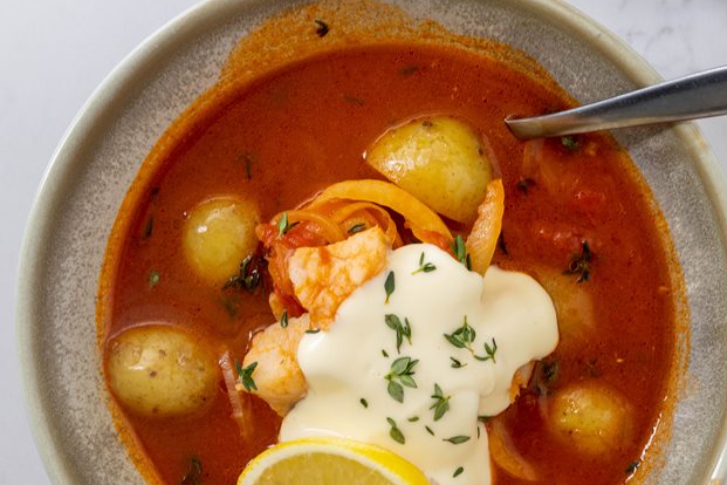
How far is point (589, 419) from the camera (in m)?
0.66
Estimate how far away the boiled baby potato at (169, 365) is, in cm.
64.9
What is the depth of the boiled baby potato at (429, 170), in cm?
64.5
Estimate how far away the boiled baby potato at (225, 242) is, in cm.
64.8
